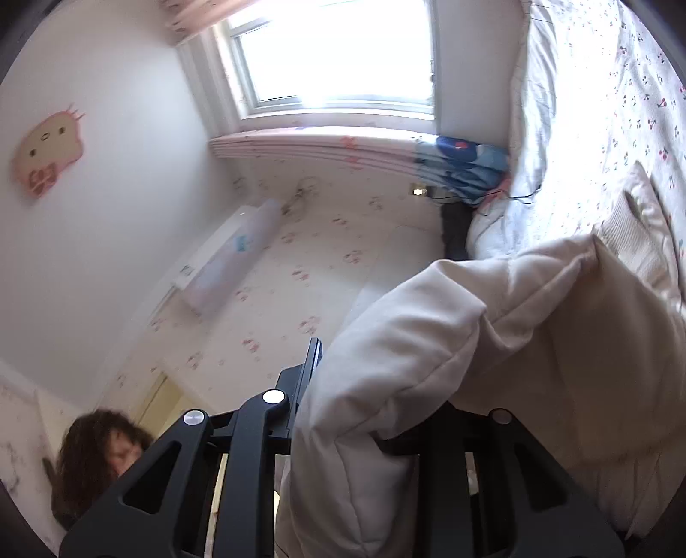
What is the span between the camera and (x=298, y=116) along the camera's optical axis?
1.542 meters

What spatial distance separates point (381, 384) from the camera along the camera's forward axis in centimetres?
7.1

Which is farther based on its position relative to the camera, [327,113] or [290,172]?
[290,172]

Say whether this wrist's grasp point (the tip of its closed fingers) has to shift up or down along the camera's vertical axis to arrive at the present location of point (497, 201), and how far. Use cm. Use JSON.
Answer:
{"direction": "up", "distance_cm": 37.5}

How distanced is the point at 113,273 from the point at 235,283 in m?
1.041

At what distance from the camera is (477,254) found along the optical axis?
1.063 meters

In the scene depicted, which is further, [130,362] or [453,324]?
[130,362]

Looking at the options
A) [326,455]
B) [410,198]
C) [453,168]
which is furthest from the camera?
[410,198]

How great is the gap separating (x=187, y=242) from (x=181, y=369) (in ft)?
3.713

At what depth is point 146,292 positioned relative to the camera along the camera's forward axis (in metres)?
1.787

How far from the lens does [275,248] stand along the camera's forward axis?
6.397ft

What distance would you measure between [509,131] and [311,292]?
1392mm

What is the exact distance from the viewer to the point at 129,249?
5.177 ft

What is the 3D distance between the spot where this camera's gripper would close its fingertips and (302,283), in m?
1.574

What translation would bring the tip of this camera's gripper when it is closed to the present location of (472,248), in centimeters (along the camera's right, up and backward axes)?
(61.2, 18.1, -99.1)

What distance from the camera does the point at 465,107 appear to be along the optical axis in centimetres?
88.6

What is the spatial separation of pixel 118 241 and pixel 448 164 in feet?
7.351

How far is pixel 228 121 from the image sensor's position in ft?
5.955

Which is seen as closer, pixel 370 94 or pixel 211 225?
pixel 370 94

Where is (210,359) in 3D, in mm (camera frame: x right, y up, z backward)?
(-822, -502, -1481)

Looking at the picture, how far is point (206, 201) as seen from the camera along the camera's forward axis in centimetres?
212.2

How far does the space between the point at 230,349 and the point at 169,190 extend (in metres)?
1.398

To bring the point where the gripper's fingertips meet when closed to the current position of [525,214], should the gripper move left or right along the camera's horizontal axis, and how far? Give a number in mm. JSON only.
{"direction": "right", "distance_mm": 636}

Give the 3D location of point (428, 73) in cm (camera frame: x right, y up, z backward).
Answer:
(45.4, 106.5, -100.6)

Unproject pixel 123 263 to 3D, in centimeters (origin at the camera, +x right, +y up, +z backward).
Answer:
(-168.7, 12.5, -154.8)

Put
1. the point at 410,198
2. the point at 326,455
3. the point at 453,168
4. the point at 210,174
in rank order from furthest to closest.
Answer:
the point at 210,174 → the point at 410,198 → the point at 453,168 → the point at 326,455

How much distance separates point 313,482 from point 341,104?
5.896 feet
